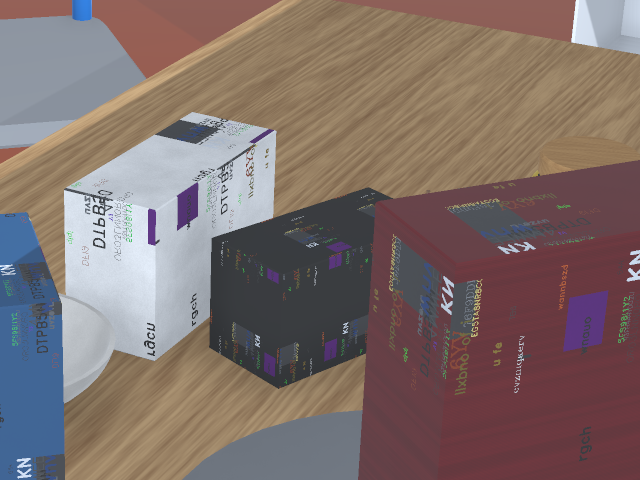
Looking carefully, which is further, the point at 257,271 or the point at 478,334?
the point at 257,271

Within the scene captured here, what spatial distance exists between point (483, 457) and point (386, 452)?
0.041 m

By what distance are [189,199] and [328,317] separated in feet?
0.360

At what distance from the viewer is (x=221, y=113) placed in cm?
144.8

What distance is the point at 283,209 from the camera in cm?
127.5

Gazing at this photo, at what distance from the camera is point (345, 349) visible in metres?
1.064

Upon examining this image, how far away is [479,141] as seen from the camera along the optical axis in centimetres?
141.7

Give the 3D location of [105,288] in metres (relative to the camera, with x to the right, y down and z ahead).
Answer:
(-0.129, 0.029, 1.055)

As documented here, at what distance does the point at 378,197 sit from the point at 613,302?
0.530 meters

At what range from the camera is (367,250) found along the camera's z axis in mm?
1047

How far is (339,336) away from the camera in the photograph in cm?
105.6

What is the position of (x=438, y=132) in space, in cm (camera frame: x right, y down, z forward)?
(9.7, -8.8, 143.1)

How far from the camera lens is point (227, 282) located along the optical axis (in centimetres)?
104.5

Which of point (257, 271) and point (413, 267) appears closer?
point (413, 267)

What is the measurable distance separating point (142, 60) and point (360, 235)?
8.982 ft

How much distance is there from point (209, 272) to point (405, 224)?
1.745ft

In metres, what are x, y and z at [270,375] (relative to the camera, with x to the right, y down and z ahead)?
(-0.029, 0.080, 1.037)

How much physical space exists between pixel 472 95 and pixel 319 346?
0.522 meters

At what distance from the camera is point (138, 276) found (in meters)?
1.040

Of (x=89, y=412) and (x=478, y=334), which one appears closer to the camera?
(x=478, y=334)

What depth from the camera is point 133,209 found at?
102.4cm
